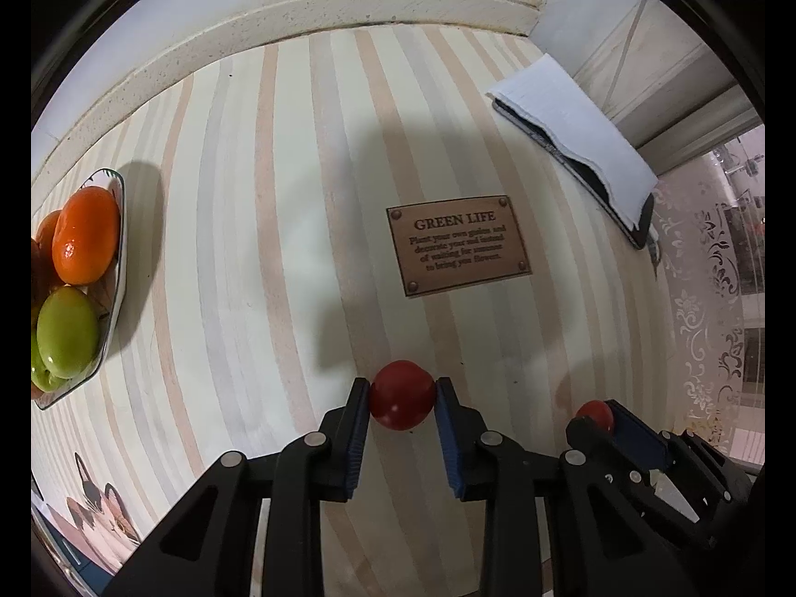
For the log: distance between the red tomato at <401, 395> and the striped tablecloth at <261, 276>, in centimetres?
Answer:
~8.8 centimetres
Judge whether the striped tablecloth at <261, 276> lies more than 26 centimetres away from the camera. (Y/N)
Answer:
N
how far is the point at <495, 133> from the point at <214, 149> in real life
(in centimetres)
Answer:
~17.8 centimetres
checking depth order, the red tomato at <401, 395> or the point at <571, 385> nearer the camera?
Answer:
the red tomato at <401, 395>
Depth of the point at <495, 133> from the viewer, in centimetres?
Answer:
~14.2 centimetres
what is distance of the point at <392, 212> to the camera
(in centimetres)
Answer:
~13.4 centimetres
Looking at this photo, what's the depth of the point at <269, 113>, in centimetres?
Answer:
~13.1 centimetres
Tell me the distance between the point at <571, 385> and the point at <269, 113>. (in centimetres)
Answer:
~24.8 centimetres
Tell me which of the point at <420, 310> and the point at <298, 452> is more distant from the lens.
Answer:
the point at <420, 310>
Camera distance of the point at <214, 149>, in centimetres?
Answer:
~12.8 centimetres
